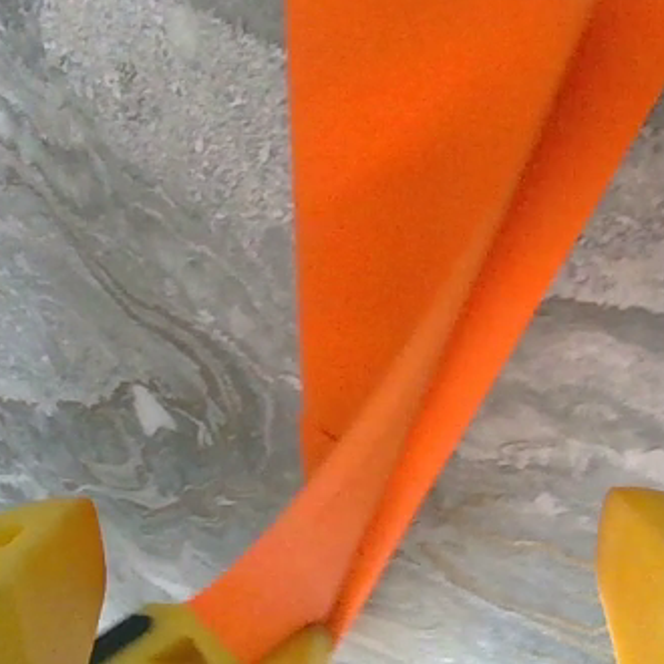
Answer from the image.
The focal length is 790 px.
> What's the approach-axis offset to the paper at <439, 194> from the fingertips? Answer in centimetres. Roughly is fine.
6 centimeters
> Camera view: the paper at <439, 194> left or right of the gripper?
Right
